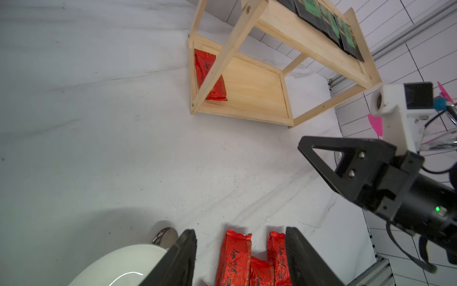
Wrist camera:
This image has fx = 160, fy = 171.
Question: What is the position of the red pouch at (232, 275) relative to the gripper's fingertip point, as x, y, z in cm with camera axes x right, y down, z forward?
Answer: [-0.6, 14.7, 16.1]

